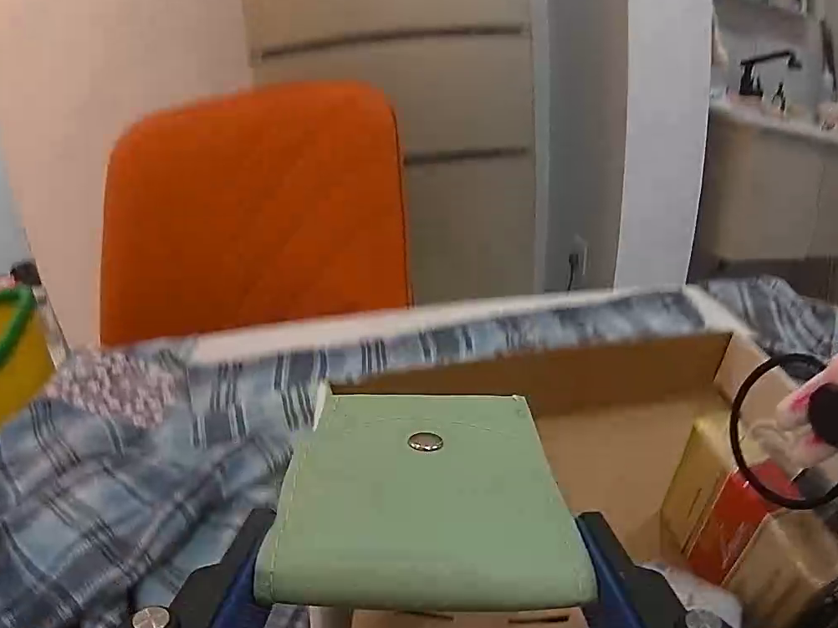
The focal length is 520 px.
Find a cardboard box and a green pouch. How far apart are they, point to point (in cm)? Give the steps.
Cardboard box: pixel (616, 409), depth ≈ 27.8 cm
Green pouch: pixel (463, 526), depth ≈ 11.2 cm
Offset across the image ≈ 10.3 cm
Depth offset = 27.8 − 11.2 = 16.6 cm
Distance = √(offset across the image² + depth offset²) = √(10.3² + 16.6²) = 19.5 cm
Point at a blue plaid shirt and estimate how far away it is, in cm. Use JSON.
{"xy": [82, 514], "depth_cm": 19.9}
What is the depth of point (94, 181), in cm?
122.4
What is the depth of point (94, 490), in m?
0.216
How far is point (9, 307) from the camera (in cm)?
27.8
